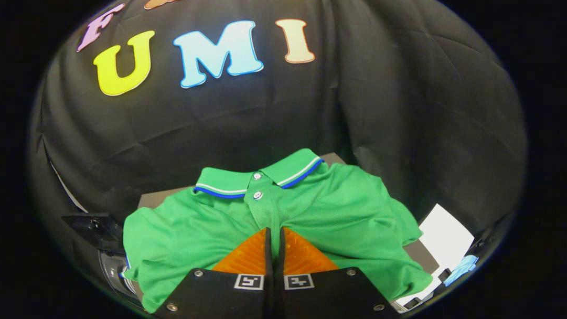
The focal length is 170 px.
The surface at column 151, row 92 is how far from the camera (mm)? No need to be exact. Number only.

488

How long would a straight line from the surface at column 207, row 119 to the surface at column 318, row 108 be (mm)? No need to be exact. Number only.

535

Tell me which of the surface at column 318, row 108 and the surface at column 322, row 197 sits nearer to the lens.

surface at column 322, row 197

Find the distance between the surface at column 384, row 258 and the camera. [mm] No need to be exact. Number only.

110

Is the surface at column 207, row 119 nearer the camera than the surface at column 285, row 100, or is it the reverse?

surface at column 207, row 119

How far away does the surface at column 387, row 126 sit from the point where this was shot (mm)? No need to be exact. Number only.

661

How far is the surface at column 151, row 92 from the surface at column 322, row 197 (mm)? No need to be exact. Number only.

741

